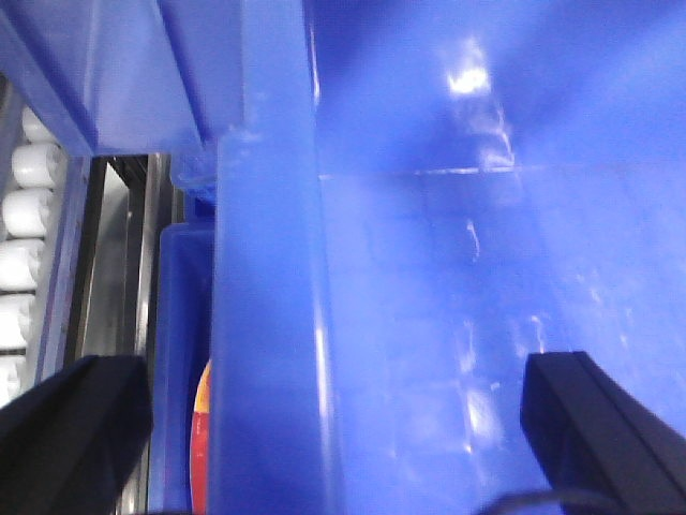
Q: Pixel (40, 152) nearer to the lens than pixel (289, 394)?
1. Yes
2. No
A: 2
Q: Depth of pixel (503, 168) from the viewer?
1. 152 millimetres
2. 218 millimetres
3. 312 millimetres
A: 3
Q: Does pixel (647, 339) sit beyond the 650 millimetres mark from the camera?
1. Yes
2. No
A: 2
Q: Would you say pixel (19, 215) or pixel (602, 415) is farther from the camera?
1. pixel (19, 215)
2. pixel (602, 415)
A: 1
